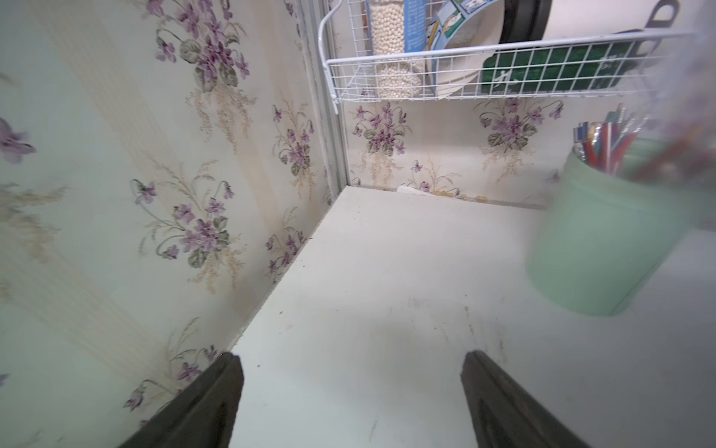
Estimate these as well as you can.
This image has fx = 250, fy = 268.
the mint green pencil cup at (615, 224) forward separation from the jaw tips along the approach axis - 13 centimetres
the mint green pencil cup at (615, 224) L/R of the gripper - Right
